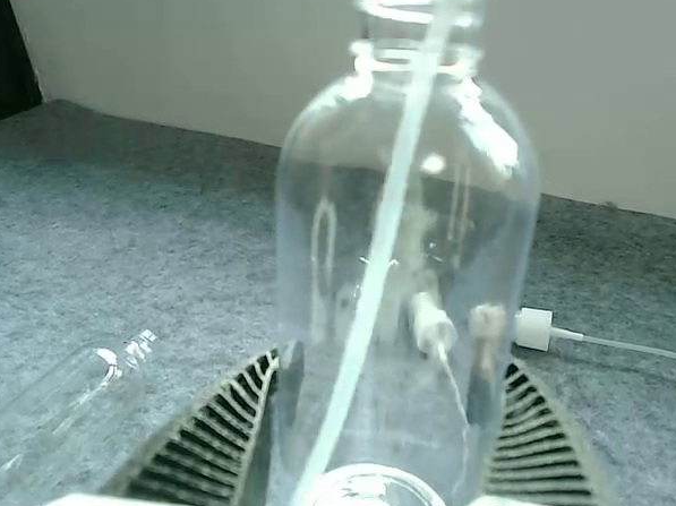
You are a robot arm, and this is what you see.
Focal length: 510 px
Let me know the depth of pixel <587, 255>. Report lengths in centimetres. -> 38
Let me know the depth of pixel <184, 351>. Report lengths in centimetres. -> 30
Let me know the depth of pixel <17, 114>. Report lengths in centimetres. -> 67
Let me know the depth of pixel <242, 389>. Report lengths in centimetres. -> 11
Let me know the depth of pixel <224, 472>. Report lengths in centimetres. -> 9
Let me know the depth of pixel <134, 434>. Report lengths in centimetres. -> 26
